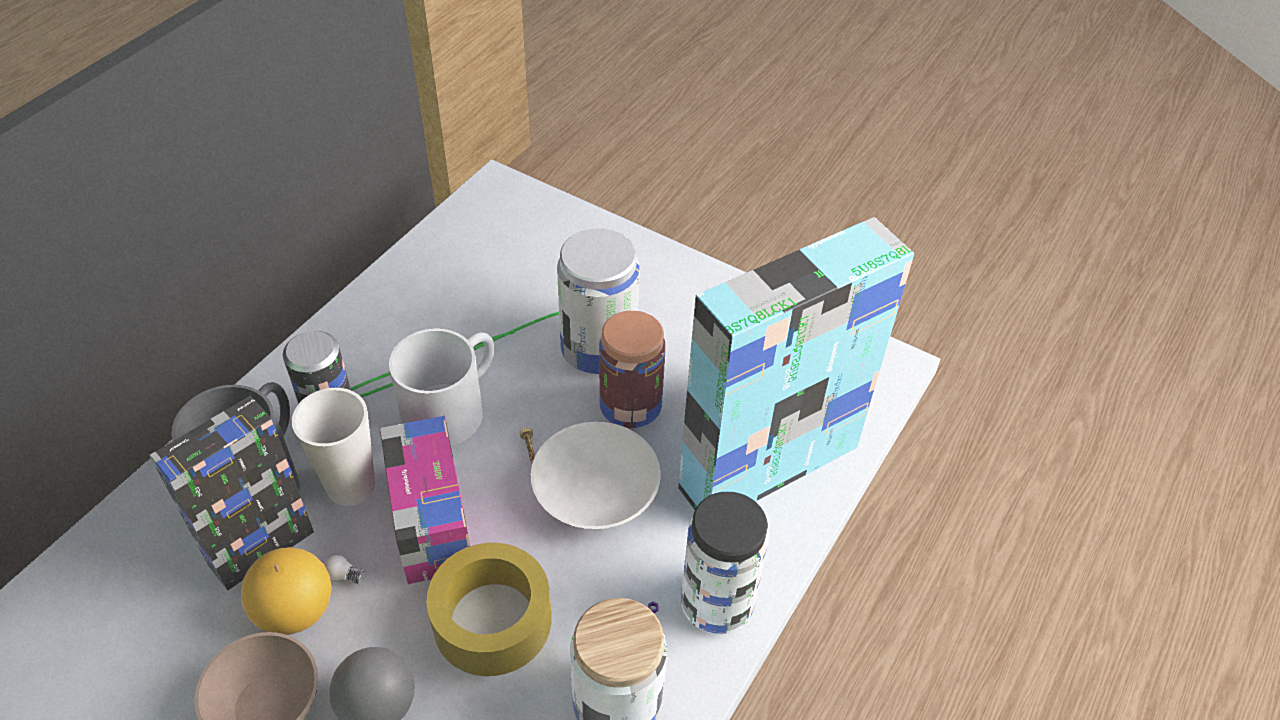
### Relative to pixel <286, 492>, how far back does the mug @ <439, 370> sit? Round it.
Roughly 17 centimeters

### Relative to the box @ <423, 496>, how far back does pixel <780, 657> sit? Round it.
Roughly 80 centimeters

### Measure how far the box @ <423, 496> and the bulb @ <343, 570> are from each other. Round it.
Roughly 11 centimeters

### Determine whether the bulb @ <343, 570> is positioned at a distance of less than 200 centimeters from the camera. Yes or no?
Yes

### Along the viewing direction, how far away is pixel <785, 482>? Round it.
Roughly 113 centimeters

